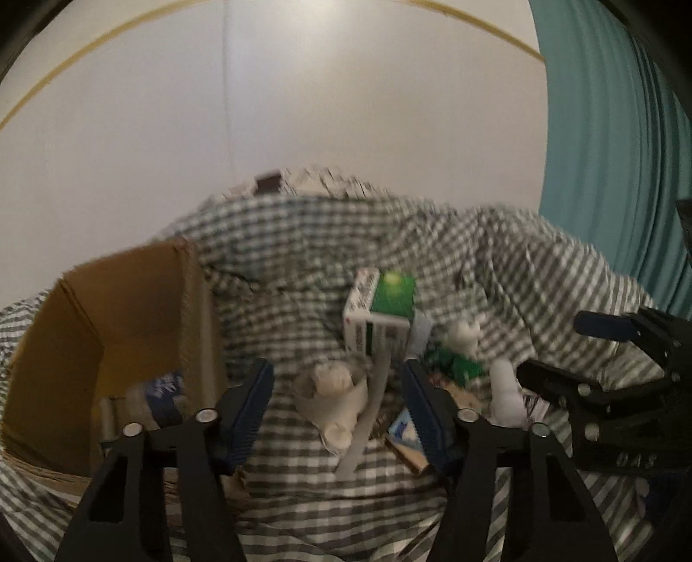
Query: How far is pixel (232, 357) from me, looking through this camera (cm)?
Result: 33.8 cm.
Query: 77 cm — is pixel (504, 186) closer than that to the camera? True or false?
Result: True.
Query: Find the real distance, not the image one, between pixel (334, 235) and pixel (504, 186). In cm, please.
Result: 43.5 cm.
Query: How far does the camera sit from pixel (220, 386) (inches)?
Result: 8.7 in.
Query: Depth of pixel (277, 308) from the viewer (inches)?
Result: 15.6 in.
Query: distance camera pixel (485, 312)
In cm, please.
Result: 37.3 cm.
